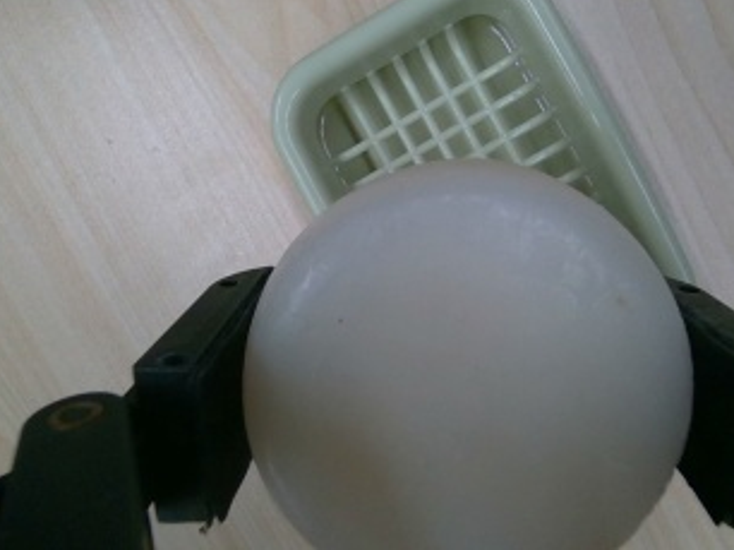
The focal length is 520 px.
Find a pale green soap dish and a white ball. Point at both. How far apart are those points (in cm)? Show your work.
Pale green soap dish: pixel (456, 78), depth ≈ 15.7 cm
White ball: pixel (466, 378), depth ≈ 7.0 cm
Difference in the image plane ≈ 7.2 cm
Depth difference = 15.7 − 7.0 = 8.7 cm
Total distance = √(difference in the image plane² + depth difference²) = √(7.2² + 8.7²) = 11.3 cm
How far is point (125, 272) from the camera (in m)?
0.19
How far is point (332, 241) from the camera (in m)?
0.07
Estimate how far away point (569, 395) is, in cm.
7.0
